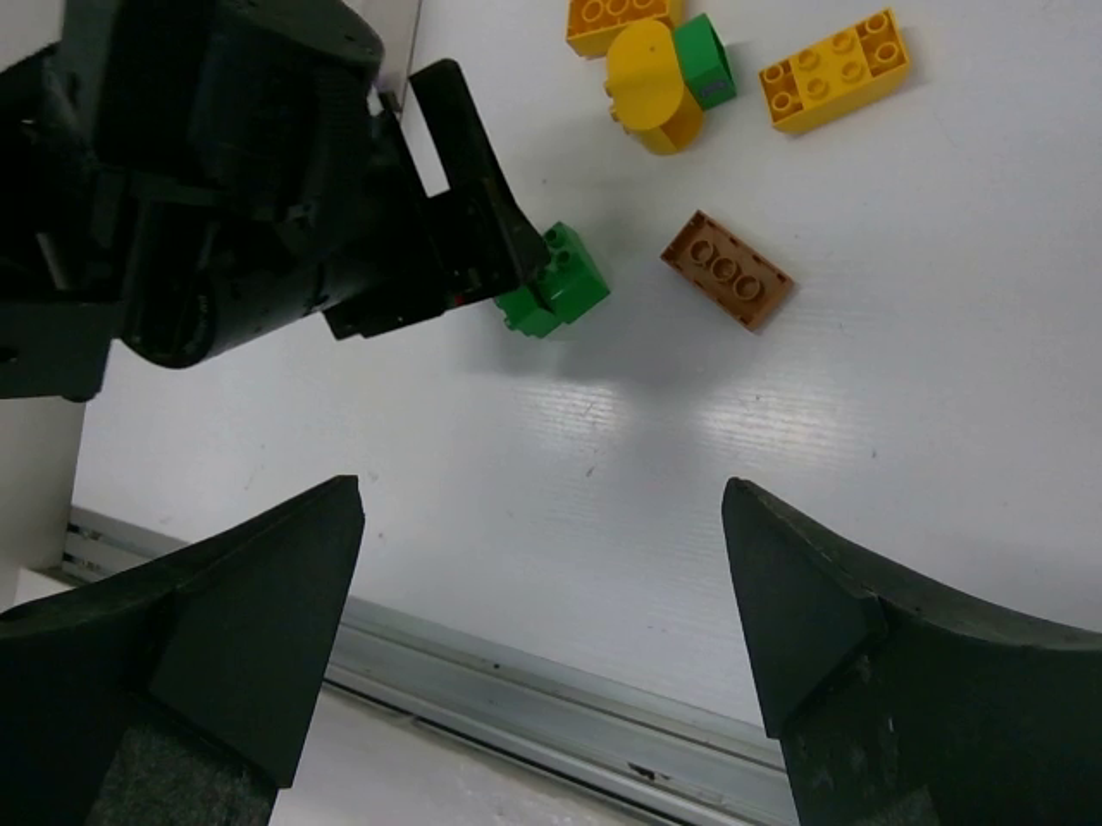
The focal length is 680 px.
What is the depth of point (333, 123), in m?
0.18
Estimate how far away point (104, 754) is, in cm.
6.9
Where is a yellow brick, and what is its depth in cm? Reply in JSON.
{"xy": [844, 73], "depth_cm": 31.1}
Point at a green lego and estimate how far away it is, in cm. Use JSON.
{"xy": [701, 55], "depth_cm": 33.5}
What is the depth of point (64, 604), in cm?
7.9
